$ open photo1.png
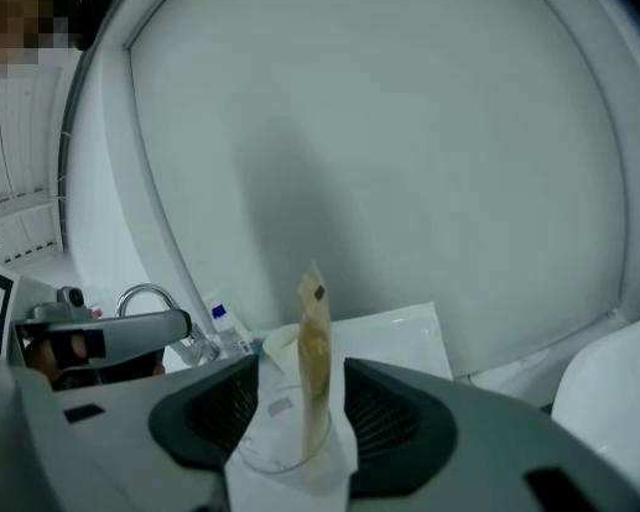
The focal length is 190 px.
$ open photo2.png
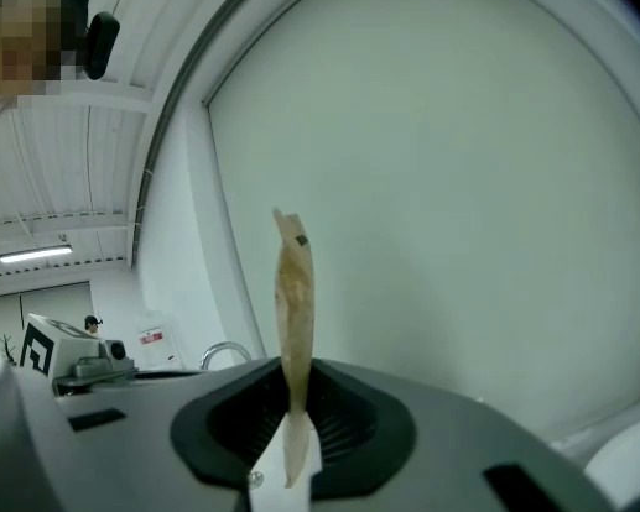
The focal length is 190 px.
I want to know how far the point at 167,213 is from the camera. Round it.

Its depth is about 1.01 m.

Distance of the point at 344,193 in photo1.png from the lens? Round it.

The point at 344,193 in photo1.png sits about 0.40 m away.

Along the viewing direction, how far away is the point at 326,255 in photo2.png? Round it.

0.55 m, roughly.

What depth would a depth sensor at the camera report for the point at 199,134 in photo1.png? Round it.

0.46 m from the camera.

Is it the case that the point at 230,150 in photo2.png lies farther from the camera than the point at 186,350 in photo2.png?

no

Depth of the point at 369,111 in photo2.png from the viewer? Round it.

Its depth is about 0.45 m.

